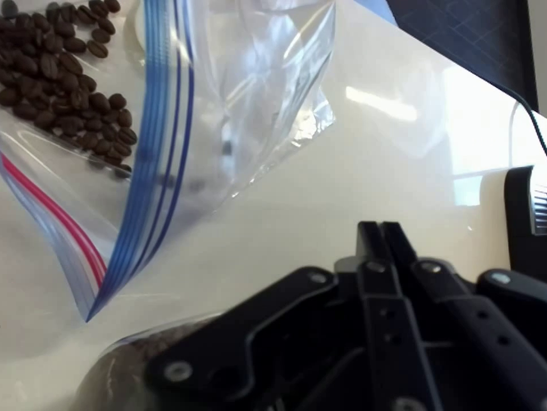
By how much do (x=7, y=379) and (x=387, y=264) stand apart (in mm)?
180

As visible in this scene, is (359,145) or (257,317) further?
(359,145)

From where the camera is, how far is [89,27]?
0.769 feet

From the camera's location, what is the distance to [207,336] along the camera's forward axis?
0.097m

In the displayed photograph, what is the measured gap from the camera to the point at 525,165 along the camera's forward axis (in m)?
0.764

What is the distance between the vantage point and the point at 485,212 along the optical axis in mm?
610

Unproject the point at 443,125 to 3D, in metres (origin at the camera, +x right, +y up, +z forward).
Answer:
(0.223, 0.105, 0.537)

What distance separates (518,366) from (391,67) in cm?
43.7

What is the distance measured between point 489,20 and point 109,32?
155.34 inches

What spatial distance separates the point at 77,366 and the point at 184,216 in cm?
10.6

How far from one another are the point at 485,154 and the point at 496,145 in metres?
0.056

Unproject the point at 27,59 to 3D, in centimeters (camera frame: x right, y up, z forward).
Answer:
(-11.7, 7.0, 20.9)

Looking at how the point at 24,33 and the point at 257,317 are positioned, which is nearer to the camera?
the point at 257,317

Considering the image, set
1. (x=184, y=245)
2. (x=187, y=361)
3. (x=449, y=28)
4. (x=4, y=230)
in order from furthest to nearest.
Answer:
(x=449, y=28) > (x=184, y=245) > (x=4, y=230) > (x=187, y=361)

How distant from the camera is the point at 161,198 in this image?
161 mm

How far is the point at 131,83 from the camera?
0.817 feet

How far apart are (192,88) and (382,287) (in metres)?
0.097

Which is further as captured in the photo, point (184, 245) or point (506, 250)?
point (506, 250)

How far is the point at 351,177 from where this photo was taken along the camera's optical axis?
0.390m

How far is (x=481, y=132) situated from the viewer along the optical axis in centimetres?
63.1

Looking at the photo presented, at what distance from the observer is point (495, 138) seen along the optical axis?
0.669 meters

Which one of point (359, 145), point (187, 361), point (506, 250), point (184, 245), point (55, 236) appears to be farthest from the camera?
point (506, 250)

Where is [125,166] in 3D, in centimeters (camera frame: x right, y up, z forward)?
(-8.3, 2.2, 24.0)
